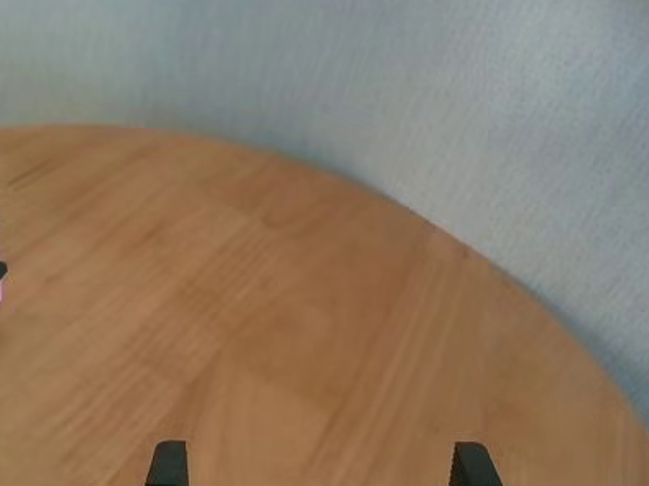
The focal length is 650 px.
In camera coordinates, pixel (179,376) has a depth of 34.8 centimeters.
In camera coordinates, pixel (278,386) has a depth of 36.4 centimeters.
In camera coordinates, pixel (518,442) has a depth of 38.4 centimeters.
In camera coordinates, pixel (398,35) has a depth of 51.8 centimeters.
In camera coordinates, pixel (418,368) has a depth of 41.1 centimeters.
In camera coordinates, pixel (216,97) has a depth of 64.9 centimeters.
